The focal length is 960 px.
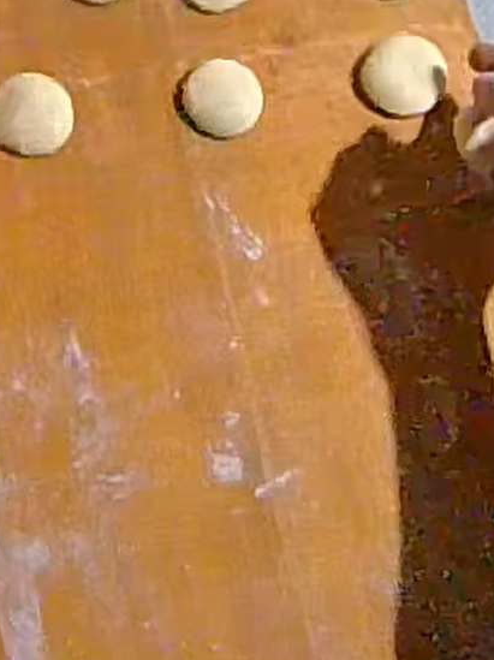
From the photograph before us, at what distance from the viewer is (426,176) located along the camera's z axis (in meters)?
0.578

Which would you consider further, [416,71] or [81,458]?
[416,71]

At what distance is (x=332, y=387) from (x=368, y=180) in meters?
0.127

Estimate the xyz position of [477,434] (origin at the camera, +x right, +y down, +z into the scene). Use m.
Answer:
(0.123, 0.057, 0.525)

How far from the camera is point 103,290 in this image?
1.765 feet

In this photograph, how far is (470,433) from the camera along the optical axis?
52.7cm

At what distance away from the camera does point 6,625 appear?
0.488 metres

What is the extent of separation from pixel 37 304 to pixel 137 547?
14.5 centimetres

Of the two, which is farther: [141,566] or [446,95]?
[446,95]

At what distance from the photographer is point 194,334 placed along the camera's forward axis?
1.772 ft

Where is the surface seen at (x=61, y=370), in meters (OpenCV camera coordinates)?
(-0.102, 0.022, 0.523)

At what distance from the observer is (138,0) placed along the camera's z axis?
576 millimetres

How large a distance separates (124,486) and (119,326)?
89 mm

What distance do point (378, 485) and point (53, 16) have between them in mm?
326

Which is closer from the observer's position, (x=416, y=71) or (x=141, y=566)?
(x=141, y=566)

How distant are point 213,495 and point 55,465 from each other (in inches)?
3.44

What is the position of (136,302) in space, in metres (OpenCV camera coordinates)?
(-0.062, -0.015, 0.540)

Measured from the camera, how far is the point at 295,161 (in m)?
0.567

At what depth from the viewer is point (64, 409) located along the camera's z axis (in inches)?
20.37

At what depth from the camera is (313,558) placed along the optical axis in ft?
1.693
